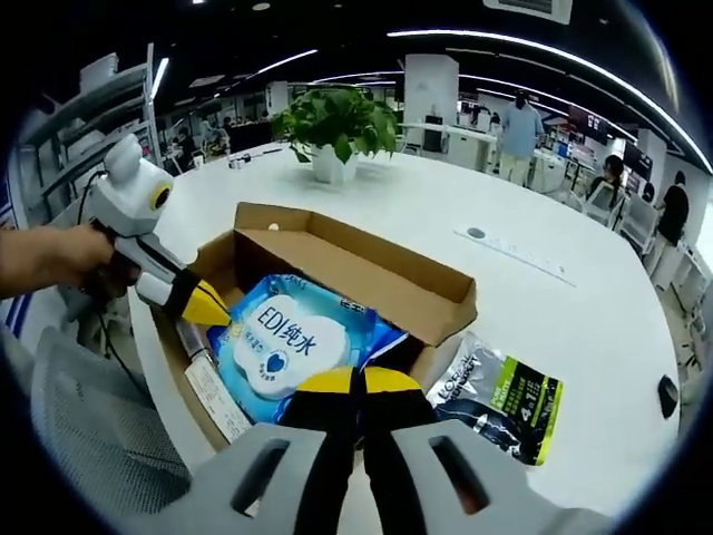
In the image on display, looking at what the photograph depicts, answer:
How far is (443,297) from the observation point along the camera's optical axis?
297 millimetres

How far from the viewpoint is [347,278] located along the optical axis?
0.820ft

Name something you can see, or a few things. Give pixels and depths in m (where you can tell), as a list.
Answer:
- white leaflet (214, 398): 0.138 m
- box (368, 272)
- grey mesh chair (79, 446)
- potted plant (334, 124): 0.529 m

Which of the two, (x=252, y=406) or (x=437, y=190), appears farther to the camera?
(x=437, y=190)

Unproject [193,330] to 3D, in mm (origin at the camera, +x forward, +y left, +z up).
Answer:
(228, 202, -83)

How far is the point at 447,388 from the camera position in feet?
0.674

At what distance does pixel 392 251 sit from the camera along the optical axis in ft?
1.098

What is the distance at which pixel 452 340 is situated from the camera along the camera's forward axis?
256 millimetres

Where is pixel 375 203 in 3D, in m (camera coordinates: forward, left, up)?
(0.563, -0.044, 0.147)

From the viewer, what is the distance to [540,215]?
548 mm

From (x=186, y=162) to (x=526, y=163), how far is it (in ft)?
19.845

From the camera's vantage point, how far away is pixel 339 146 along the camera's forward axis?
0.534m

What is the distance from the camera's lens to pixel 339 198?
590mm

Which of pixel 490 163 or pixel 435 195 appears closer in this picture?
pixel 435 195

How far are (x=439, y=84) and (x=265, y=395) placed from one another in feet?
19.754

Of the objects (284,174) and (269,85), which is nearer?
(284,174)

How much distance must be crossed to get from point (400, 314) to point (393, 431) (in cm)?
14.2

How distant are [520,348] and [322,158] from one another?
0.659 m
